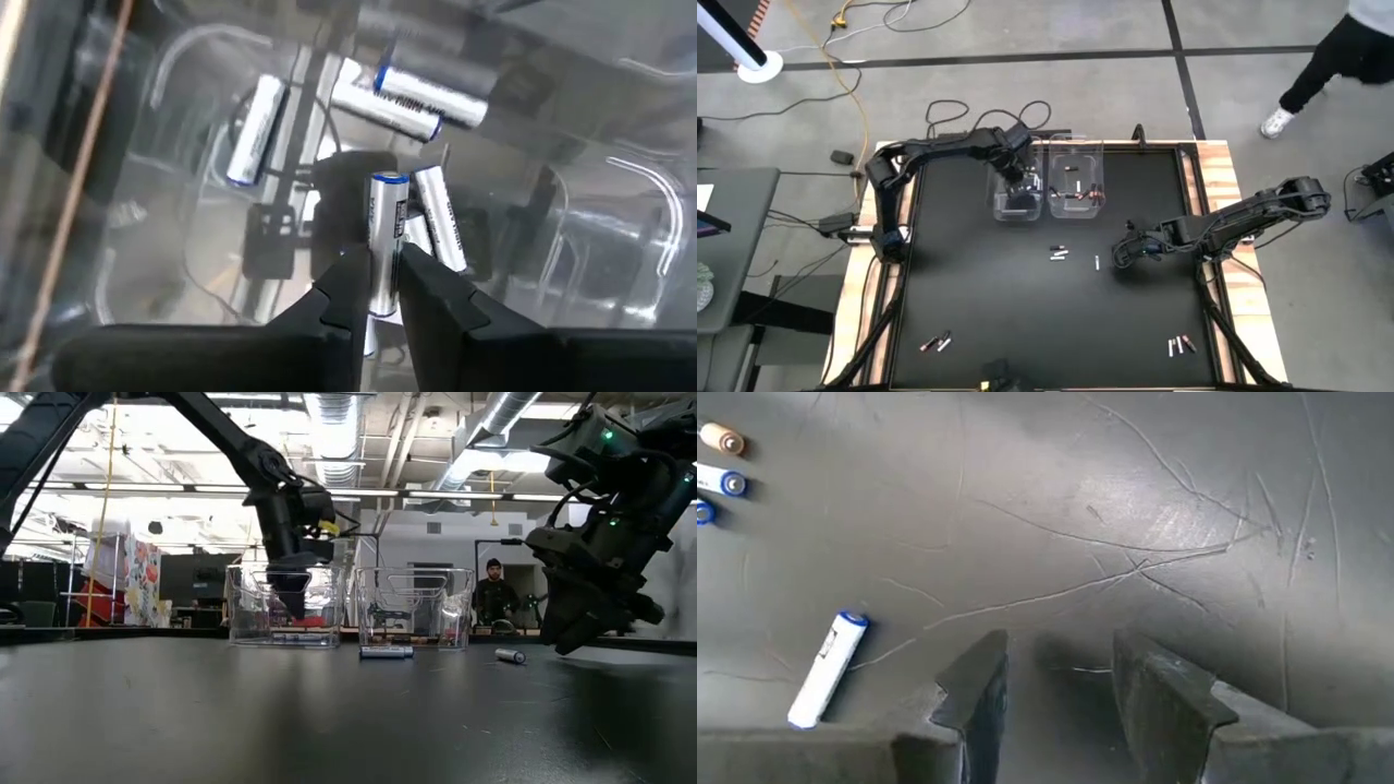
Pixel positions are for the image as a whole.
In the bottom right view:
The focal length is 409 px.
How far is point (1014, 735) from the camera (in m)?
0.124
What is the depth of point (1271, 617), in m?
0.105
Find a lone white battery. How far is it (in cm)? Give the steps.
Position in the image: (826, 669)
Opposite edges: (813, 663), (842, 678)
Apparent size = √((842 - 813)² + (678 - 663)²) = 33 px
Actual size ≈ 1.1 cm
Depth = focal length · actual size / apparent size = 409 · 1.1 / 33 = 13.6 cm
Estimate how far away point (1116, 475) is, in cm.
12.2
